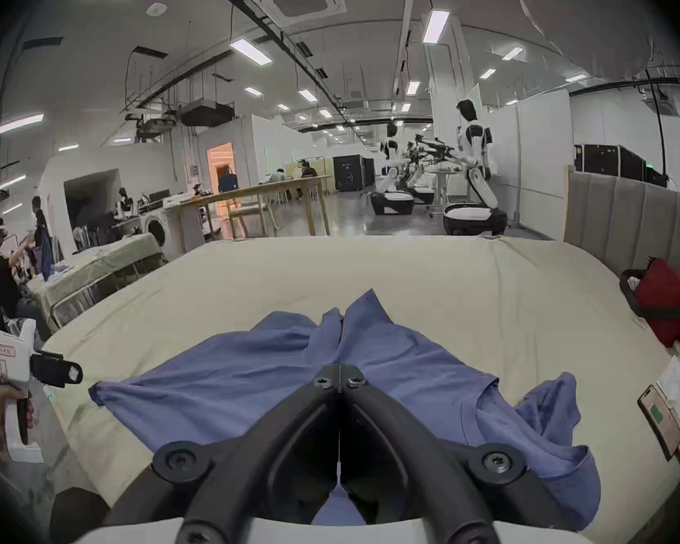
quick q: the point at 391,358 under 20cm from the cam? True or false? false
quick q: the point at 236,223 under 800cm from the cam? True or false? true
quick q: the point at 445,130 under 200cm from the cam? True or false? false
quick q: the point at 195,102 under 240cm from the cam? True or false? false
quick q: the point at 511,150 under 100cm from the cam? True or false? false
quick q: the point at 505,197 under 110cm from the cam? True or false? false
